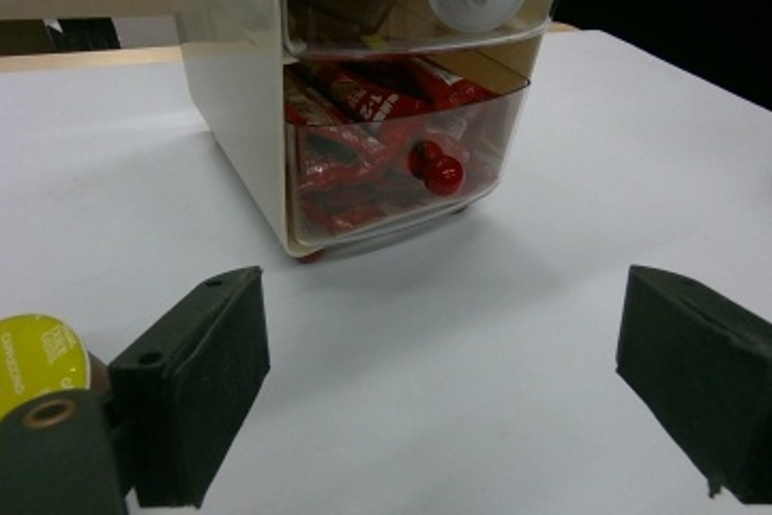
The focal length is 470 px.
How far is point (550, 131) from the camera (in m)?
0.366
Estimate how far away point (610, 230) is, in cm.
28.0
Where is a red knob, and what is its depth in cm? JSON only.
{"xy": [436, 168], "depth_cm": 19.4}
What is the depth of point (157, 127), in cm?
30.3
